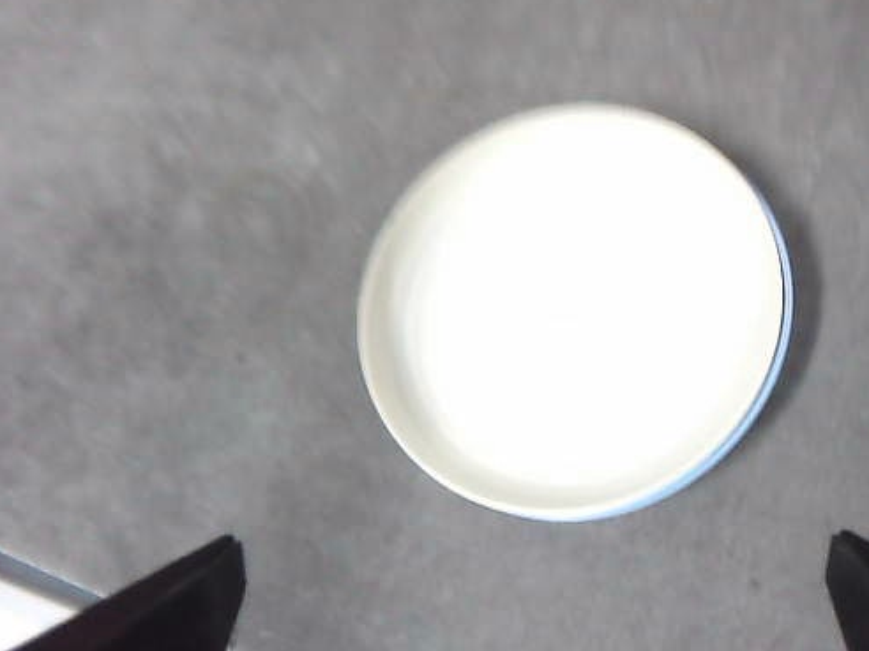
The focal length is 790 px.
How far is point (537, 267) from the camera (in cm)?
41.3
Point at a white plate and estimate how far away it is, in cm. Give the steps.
Location: (574, 316)
Edge pixels: (421, 466), (727, 161)
Apparent size = √((727 - 421)² + (466 - 161)²) = 432 px
Physical size ≈ 20.4 cm
Depth = focal length · physical size / apparent size = 790 · 20.4 / 432 = 37.3 cm
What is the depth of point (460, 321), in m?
0.41
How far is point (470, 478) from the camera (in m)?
0.38
